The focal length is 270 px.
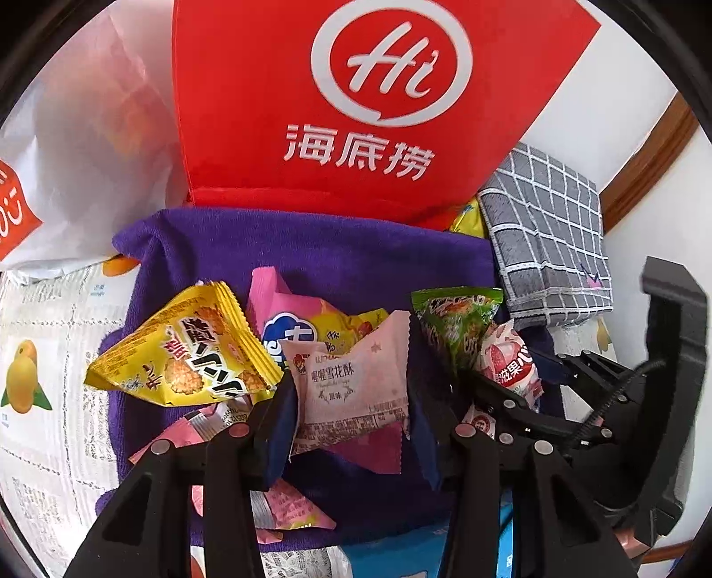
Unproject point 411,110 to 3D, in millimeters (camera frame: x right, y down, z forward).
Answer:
(34, -112, 123)

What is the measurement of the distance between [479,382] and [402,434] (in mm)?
56

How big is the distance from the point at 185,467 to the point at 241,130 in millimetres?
162

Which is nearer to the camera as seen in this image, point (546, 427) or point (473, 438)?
point (473, 438)

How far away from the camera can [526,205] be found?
0.805ft

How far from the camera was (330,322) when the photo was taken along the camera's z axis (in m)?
0.132

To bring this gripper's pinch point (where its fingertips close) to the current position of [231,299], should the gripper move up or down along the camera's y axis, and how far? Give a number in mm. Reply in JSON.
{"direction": "up", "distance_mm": 40}

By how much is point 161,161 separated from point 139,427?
0.582 feet

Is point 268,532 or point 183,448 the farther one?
point 268,532

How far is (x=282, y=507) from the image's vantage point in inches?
3.73

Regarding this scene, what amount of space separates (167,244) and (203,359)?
102 mm

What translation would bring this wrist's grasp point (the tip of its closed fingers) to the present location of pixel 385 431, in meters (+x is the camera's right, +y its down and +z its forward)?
(0.020, 0.036, 0.015)

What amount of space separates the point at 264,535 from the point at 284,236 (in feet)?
0.609

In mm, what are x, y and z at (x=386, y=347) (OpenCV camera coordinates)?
(14, 15, 106)

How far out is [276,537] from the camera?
94mm

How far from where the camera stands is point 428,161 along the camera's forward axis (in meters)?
0.158

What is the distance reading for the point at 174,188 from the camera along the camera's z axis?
169mm

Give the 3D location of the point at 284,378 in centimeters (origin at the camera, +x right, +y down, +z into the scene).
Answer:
(-2.6, 2.7, 10.3)

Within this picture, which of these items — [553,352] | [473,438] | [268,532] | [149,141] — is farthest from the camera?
[553,352]

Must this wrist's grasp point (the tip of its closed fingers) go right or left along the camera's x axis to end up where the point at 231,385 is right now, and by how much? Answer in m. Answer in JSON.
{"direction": "left", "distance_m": 0.050}

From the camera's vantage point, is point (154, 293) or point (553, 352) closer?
point (154, 293)

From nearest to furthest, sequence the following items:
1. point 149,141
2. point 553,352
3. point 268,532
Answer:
point 268,532, point 149,141, point 553,352

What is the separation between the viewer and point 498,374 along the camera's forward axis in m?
0.160

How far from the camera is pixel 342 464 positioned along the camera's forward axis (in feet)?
0.487

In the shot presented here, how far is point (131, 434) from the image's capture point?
0.325 ft

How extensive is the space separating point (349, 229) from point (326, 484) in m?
0.175

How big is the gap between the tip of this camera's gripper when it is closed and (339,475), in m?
0.070
